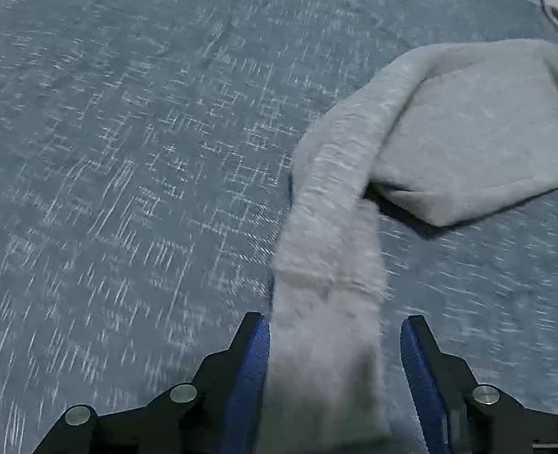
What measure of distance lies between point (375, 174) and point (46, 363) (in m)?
0.20

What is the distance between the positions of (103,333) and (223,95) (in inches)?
6.29

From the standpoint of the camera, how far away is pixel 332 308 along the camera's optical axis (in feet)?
0.56

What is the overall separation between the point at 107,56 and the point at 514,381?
352mm

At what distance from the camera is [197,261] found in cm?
18.0

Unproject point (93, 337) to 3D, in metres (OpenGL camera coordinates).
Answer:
(-0.088, -0.051, -0.154)

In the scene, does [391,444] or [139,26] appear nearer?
[391,444]

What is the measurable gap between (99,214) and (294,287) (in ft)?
0.35

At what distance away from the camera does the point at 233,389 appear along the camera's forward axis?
80 millimetres

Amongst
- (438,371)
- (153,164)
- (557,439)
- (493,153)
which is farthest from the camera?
(493,153)

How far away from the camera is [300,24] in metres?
0.28

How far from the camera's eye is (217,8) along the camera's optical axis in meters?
0.28

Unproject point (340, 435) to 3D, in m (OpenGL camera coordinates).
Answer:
(0.026, -0.098, -0.155)

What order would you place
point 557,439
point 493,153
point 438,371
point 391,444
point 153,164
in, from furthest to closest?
point 493,153
point 153,164
point 391,444
point 438,371
point 557,439

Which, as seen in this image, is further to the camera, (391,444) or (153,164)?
(153,164)

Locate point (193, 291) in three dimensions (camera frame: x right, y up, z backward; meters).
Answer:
(-0.042, -0.031, -0.174)

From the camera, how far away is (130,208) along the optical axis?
186mm

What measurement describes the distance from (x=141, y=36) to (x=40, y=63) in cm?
8.2

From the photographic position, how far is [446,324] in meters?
0.20

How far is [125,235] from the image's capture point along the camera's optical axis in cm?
17.9

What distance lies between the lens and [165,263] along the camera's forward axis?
17.7 centimetres

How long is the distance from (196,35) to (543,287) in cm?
32.3

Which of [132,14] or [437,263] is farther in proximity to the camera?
[132,14]
